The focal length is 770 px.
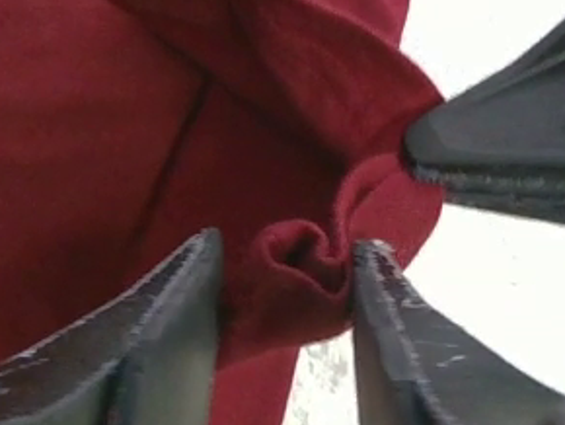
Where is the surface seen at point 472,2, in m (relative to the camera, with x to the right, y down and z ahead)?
(0.105, -0.115, 0.409)

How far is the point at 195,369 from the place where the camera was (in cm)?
12.5

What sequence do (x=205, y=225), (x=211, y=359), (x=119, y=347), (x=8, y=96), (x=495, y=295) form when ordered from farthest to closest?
(x=495, y=295) → (x=205, y=225) → (x=8, y=96) → (x=211, y=359) → (x=119, y=347)

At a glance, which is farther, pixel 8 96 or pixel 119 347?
pixel 8 96

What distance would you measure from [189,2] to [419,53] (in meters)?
0.22

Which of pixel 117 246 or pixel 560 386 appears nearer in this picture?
pixel 117 246

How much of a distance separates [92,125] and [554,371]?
0.27 meters

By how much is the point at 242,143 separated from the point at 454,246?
142mm

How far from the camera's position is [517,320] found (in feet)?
1.24

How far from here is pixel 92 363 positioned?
0.282 feet

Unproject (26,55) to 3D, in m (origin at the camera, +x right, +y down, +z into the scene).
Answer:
(-0.076, -0.047, 0.227)

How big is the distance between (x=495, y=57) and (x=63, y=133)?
0.27 m

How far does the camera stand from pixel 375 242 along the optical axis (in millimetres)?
141

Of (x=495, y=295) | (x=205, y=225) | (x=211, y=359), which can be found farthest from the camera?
(x=495, y=295)

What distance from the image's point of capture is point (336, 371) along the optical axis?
293mm

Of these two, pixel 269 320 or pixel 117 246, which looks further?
pixel 117 246

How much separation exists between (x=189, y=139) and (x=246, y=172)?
0.02 meters

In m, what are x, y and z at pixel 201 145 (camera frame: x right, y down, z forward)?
(-0.027, -0.023, 0.257)

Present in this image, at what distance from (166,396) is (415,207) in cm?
8.2

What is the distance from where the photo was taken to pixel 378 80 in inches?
6.86

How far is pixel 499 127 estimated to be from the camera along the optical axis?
0.15 metres

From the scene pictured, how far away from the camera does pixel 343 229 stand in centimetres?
15.0

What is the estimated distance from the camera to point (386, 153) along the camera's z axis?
173mm
